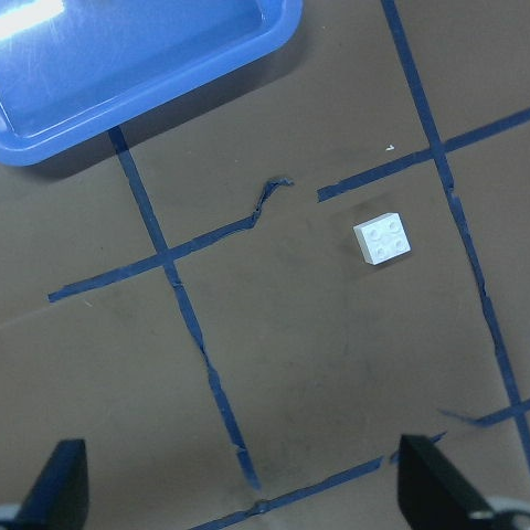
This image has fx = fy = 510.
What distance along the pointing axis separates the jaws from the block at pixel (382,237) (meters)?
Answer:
Roughly 0.251 m
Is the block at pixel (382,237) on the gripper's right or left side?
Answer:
Right
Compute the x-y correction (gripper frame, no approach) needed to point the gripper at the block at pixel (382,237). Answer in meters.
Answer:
0.129 m right / 0.052 m up
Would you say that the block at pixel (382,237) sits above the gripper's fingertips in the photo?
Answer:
Yes
